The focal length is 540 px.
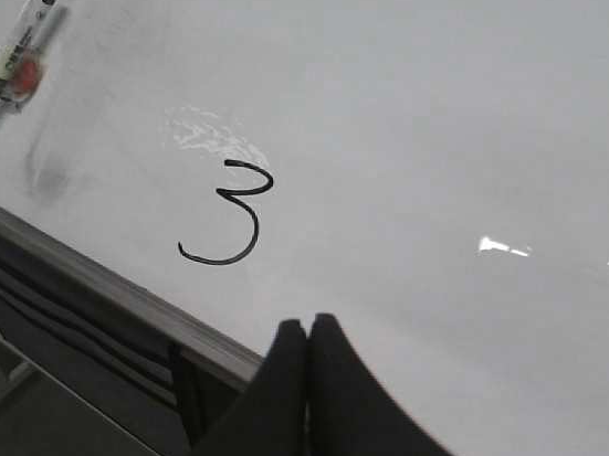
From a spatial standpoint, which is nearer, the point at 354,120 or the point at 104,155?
the point at 354,120

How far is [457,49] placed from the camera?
0.284 metres

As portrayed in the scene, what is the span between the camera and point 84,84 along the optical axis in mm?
399

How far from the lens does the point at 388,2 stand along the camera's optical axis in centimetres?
30.0

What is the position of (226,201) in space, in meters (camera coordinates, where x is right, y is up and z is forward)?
(-0.051, 0.017, 0.350)

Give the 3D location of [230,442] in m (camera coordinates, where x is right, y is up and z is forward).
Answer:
(-0.010, -0.028, 0.071)

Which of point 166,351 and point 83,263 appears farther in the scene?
point 166,351

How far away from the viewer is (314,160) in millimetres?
323

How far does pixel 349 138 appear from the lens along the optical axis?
313mm

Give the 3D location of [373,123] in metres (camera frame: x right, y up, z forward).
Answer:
(0.039, 0.060, 0.306)

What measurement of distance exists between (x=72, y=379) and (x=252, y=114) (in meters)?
0.536

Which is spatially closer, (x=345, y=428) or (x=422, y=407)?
(x=345, y=428)

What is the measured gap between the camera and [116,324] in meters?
0.516

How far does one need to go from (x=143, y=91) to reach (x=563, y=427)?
325 millimetres

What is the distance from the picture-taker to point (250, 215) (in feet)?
1.124

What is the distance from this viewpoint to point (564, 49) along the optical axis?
26.2 cm

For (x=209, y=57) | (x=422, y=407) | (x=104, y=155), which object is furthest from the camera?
(x=104, y=155)

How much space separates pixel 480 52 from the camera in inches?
10.99

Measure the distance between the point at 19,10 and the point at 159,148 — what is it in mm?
178

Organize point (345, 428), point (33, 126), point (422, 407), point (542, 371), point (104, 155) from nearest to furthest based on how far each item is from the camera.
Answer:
point (345, 428)
point (542, 371)
point (422, 407)
point (104, 155)
point (33, 126)

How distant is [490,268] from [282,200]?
0.418ft

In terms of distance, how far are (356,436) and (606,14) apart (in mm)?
261
